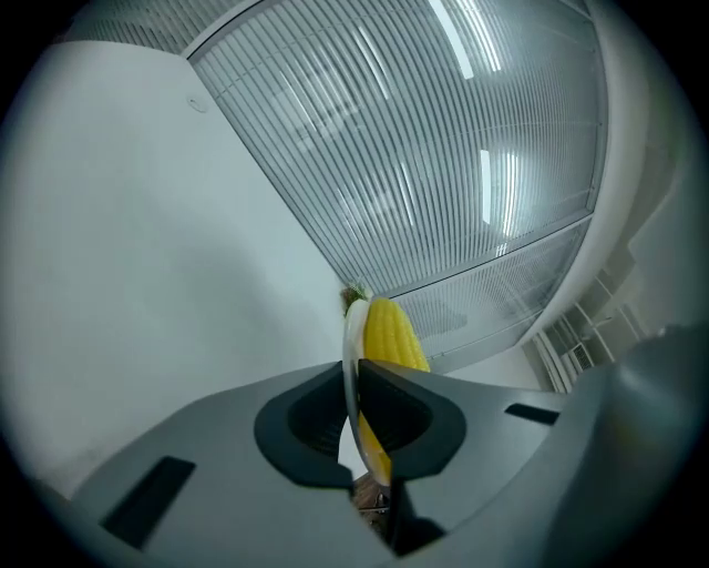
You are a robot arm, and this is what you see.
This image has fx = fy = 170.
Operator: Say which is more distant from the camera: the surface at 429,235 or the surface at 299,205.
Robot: surface at 429,235
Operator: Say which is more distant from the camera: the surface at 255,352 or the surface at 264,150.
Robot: surface at 264,150
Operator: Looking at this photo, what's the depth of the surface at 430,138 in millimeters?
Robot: 341
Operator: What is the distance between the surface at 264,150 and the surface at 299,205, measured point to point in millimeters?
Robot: 181
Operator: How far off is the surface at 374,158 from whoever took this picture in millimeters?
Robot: 380
